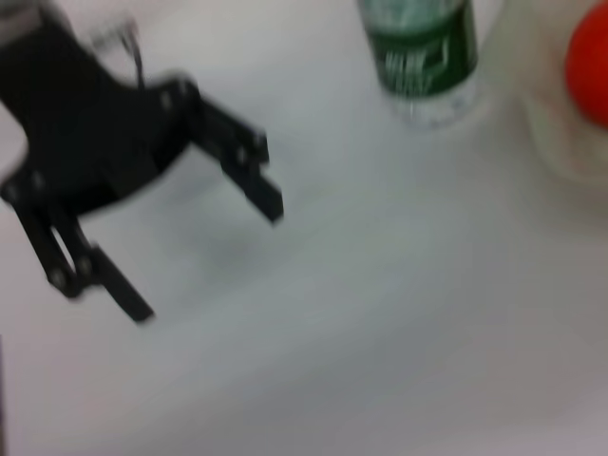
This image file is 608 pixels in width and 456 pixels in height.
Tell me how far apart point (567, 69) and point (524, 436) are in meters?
0.198

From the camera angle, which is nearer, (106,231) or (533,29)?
(533,29)

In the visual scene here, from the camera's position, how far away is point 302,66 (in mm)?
440

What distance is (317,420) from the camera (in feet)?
0.942

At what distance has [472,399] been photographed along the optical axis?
0.270 m

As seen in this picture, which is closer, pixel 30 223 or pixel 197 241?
pixel 30 223

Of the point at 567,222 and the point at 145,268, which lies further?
the point at 145,268

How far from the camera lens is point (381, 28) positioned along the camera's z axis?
0.986 feet

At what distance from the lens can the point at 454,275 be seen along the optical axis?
308 millimetres

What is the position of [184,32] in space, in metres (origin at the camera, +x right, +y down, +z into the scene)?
(-0.111, -0.173, 0.511)

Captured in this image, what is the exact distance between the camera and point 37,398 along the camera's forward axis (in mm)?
349

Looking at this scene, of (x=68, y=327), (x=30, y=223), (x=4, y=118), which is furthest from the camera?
(x=4, y=118)

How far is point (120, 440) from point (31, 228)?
137 mm

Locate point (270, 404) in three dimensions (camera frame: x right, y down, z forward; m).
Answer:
(-0.021, 0.091, 0.301)

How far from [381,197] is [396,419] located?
5.28 inches

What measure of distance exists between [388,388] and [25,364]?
233 millimetres

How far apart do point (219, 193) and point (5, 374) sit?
0.583 ft

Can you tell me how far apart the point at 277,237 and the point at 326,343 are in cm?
8.0

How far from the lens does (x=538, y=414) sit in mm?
259

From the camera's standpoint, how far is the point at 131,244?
39.5cm

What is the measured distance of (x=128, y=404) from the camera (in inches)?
12.89

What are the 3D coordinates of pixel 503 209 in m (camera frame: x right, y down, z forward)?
(0.107, -0.011, 0.321)

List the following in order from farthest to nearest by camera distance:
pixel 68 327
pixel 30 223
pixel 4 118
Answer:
1. pixel 4 118
2. pixel 68 327
3. pixel 30 223
